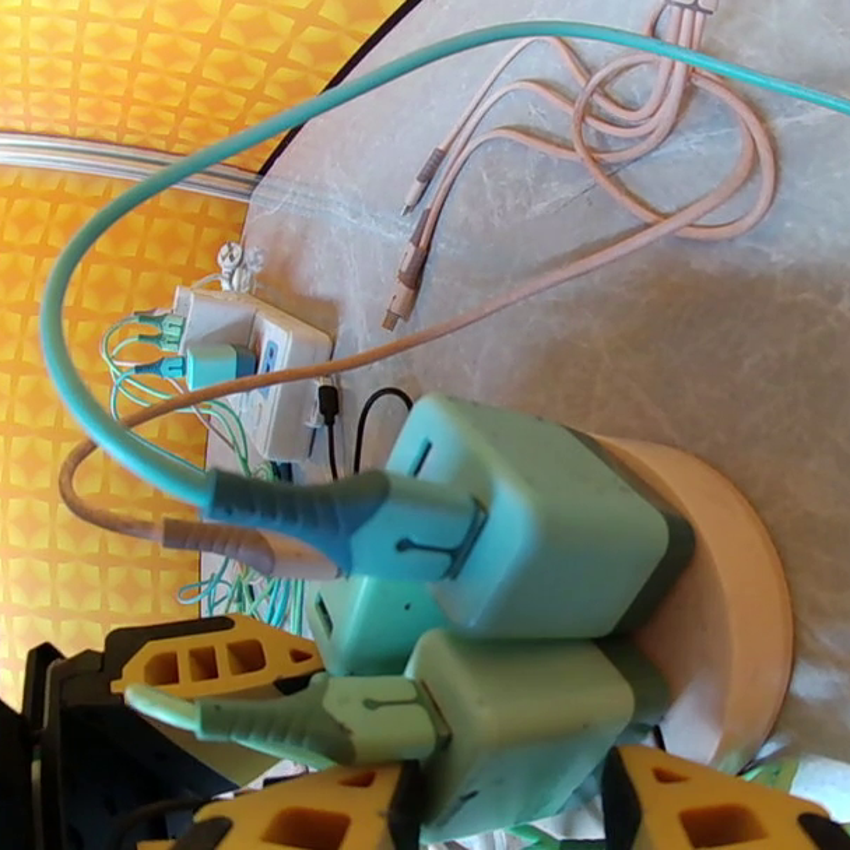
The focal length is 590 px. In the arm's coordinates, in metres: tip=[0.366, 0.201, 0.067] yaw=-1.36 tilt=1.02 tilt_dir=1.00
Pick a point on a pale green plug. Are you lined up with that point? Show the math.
Pale green plug: pixel (375, 719)
Going straight down, the gripper lands at: (524, 750)
Offset right in the picture ~ -0.006 m
Offset up in the picture ~ 0.009 m
Picture right, in the arm's axes = (cos(yaw), sin(yaw)) = (cos(-1.36), sin(-1.36)) = (0.209, -0.978)
Picture up, in the arm's axes = (-sin(yaw), cos(yaw)) = (0.978, 0.209)
Move = offset right * picture right + offset up * picture up = -0.006 * (0.209, -0.978) + 0.009 * (0.978, 0.209) = (0.008, 0.008) m
Goal = tip + move = (0.366, 0.201) + (0.008, 0.008) = (0.374, 0.209) m
Distance to move = sqrt(0.008**2 + 0.008**2) = 0.011 m
Lined up (within 0.02 m)? 0.011 < 0.02, so yes
